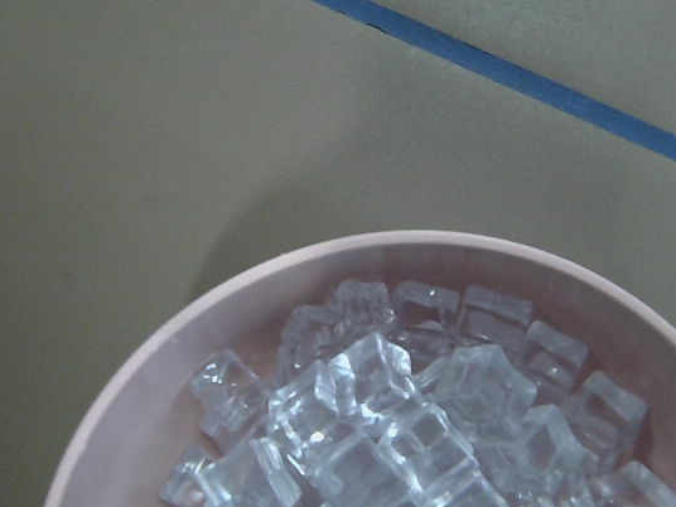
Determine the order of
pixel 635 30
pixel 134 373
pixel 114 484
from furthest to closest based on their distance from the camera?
pixel 635 30, pixel 114 484, pixel 134 373

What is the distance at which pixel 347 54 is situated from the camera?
251 mm

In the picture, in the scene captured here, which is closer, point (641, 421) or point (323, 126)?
point (641, 421)

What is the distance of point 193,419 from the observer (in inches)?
7.78

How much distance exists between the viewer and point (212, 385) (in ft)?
0.649

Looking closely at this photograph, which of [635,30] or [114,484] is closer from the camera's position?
[114,484]

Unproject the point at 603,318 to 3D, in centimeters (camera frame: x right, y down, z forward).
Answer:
(7.7, 1.9, 16.6)

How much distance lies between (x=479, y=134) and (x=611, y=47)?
0.223 feet

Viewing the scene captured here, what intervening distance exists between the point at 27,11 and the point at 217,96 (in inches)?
3.53

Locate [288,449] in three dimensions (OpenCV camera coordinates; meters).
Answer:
(-0.016, 0.064, 0.192)

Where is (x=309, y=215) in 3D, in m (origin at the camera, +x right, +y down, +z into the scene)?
(-0.012, -0.016, 0.250)

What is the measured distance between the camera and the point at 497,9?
249 mm

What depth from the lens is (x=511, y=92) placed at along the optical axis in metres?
0.248

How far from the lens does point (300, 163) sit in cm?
25.1

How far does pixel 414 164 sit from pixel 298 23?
7.8 centimetres

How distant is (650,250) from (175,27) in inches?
8.85

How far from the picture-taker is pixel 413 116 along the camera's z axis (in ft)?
0.819

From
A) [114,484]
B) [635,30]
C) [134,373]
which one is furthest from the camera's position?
[635,30]

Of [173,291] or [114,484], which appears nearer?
[114,484]

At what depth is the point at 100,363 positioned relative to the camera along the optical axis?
253mm

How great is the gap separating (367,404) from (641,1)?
0.207 metres

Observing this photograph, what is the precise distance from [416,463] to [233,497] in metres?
0.060

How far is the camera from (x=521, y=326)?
0.644 ft
